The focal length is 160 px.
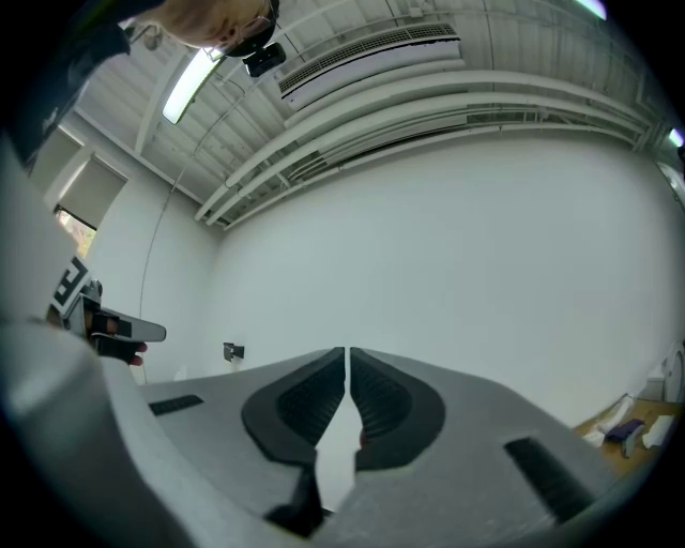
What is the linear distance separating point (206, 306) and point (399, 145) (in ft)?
8.24

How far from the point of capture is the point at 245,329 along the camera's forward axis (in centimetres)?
109.4

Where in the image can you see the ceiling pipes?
[428,108]

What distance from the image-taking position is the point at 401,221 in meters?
0.85

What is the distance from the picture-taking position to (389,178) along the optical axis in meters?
1.01

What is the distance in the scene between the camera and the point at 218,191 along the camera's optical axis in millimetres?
1286

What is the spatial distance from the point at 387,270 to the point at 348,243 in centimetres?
30.2

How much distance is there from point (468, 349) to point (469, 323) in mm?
103

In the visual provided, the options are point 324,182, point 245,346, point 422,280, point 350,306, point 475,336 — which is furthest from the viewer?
point 324,182

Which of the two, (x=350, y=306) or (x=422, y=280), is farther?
(x=350, y=306)

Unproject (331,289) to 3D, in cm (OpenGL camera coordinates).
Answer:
(-7.2, -10.0, -88.6)

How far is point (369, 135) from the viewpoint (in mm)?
969

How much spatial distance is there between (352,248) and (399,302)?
0.40 meters

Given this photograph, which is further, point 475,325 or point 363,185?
point 363,185

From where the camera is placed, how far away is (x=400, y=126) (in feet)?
2.85

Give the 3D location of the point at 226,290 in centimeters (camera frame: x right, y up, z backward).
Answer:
(-119.6, -19.5, -142.2)

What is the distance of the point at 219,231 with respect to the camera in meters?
1.97

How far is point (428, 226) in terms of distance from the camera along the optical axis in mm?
765
